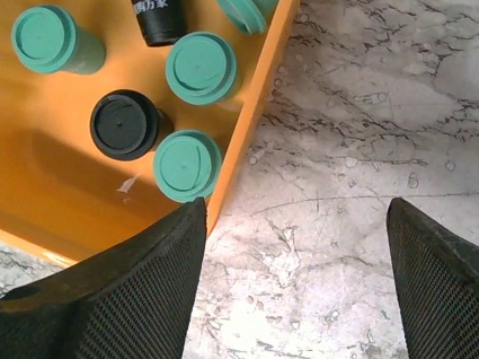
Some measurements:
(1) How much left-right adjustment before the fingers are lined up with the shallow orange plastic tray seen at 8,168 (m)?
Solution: Left 0.166 m.
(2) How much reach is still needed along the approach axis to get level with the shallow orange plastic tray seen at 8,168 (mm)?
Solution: ~77 mm.
